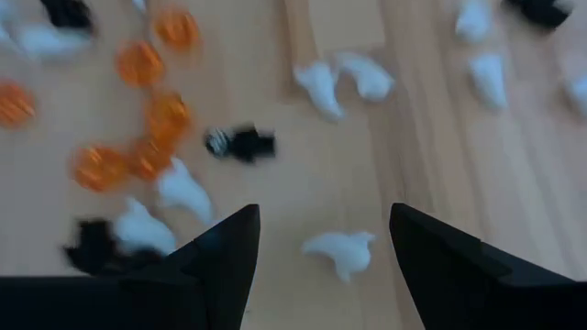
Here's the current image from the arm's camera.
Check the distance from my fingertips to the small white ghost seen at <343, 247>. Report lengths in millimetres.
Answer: approx 45 millimetres
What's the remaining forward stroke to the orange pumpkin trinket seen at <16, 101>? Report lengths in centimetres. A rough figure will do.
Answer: Roughly 6 centimetres.
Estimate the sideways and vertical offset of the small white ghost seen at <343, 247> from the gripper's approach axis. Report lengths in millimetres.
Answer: It's 13 millimetres to the right and 33 millimetres down.
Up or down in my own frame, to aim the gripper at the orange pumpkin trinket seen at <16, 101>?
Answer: Shift up.
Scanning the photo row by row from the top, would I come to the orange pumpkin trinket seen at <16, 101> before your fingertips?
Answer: Yes.
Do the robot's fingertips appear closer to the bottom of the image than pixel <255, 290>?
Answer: No.
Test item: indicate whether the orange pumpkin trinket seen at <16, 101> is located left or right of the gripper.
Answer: Confirmed: left.
